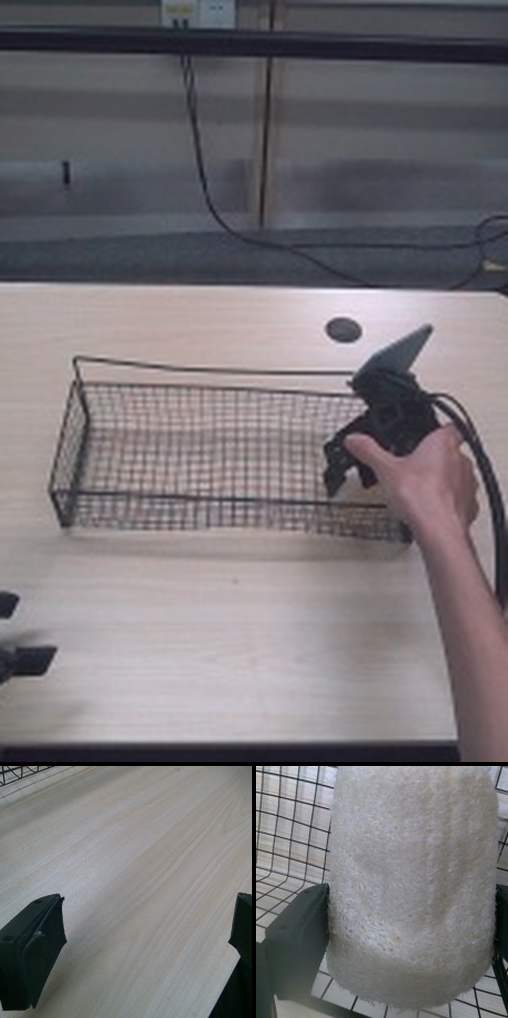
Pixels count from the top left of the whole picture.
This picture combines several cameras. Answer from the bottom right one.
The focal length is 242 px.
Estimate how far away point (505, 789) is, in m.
0.126
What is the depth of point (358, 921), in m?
0.077
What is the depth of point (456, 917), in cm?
7.4
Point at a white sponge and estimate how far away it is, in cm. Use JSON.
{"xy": [410, 879], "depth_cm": 7.0}
